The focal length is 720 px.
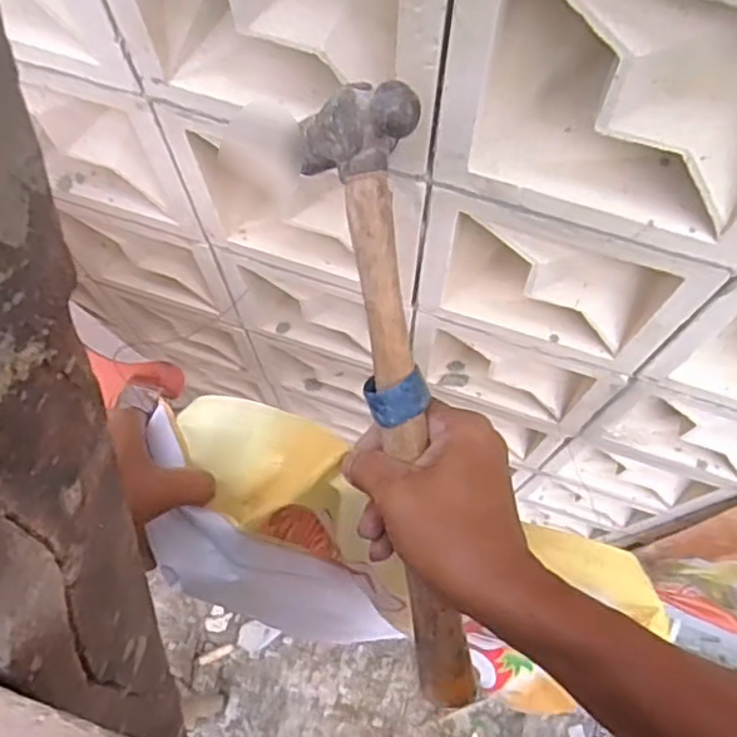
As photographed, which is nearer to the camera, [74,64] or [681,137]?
[681,137]

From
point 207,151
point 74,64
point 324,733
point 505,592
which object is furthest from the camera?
point 324,733

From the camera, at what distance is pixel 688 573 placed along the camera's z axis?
1.203 m

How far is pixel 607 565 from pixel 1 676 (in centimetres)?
44.0

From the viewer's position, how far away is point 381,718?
2.066 meters

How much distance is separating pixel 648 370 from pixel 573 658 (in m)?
0.338

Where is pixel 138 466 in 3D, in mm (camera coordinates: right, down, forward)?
(-134, 58, 423)

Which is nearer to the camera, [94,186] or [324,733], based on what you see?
[94,186]

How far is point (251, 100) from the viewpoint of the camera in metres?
0.472

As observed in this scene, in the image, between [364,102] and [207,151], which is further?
[207,151]

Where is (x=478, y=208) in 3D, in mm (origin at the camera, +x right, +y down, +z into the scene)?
(73, -107, 484)

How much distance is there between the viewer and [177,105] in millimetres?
488

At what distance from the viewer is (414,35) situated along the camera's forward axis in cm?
36.0

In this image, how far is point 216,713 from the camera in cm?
216.7

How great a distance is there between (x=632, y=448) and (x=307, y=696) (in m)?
1.622

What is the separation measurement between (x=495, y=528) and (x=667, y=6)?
24.7 centimetres

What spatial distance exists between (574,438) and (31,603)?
0.708 meters

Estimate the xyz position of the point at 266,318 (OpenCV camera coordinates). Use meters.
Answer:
(-0.116, -0.056, 0.825)

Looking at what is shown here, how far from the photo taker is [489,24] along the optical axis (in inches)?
13.41

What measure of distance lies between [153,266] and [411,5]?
19.88 inches

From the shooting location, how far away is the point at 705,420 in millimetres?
675

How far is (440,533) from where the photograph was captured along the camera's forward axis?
35.6 cm

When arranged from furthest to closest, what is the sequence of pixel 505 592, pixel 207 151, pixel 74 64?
pixel 207 151 → pixel 74 64 → pixel 505 592
